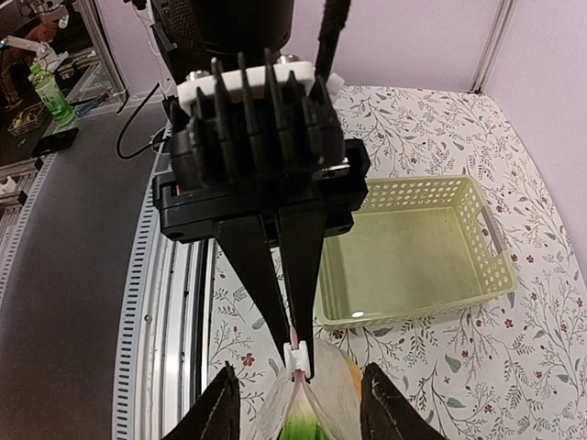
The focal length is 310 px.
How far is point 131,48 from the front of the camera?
636 mm

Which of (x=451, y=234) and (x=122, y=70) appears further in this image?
(x=122, y=70)

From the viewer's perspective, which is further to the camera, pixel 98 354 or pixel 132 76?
pixel 132 76

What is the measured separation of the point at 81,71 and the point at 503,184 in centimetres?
141.6

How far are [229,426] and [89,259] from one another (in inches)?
21.31

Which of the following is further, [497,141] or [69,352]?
[497,141]

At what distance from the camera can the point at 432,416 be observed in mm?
344

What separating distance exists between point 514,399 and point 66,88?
1499 millimetres

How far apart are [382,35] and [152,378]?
0.857m

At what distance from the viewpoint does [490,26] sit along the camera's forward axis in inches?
24.13

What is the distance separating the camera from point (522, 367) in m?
0.364

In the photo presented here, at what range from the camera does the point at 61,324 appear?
41.9 centimetres

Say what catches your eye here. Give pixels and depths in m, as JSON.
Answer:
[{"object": "slider", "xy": [298, 352], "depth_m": 0.120}]

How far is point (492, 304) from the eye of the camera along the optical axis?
1.397 ft

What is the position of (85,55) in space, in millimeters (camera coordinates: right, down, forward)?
(-850, -661, 954)

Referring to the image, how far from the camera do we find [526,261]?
462 mm

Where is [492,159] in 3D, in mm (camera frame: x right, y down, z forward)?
(441, -130, 596)

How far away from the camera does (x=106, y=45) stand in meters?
0.604
